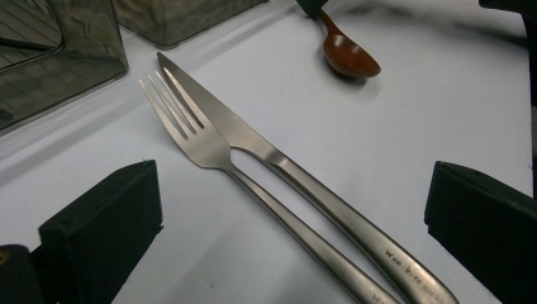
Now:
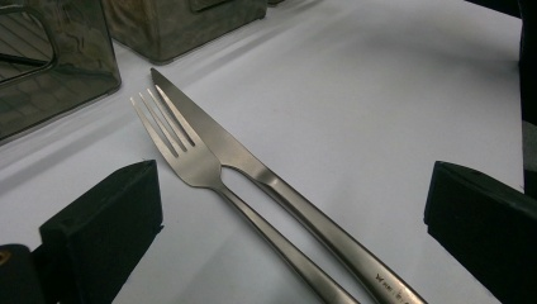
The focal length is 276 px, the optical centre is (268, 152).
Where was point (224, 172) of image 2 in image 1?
[234, 154]
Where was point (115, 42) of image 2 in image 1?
[121, 27]
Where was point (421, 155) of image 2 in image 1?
[429, 135]
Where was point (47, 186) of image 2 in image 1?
[61, 169]
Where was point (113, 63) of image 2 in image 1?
[120, 48]
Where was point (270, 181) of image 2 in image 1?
[279, 162]
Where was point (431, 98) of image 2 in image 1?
[439, 79]
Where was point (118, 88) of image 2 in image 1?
[125, 72]
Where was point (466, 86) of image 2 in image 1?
[475, 67]
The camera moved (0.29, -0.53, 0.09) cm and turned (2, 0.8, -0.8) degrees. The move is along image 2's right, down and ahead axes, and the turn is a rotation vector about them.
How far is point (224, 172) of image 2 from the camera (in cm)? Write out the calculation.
Match in image 1: (234, 154)
Lens distortion: small
With the camera's turn undone = (234, 154) rotated by (-2, -0.8, 0.8) degrees = (230, 163)
Shift in y = 163 - 172 = -9 px, too small to triangulate
Depth by eye ~ 15.9 cm
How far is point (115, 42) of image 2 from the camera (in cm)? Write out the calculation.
Match in image 1: (121, 27)
Lens distortion: small
With the camera's turn undone = (121, 27) rotated by (-2, -0.8, 0.8) degrees = (120, 36)
Shift in y = 36 - 42 = -6 px, too small to triangulate
Depth by eye ~ 22.4 cm
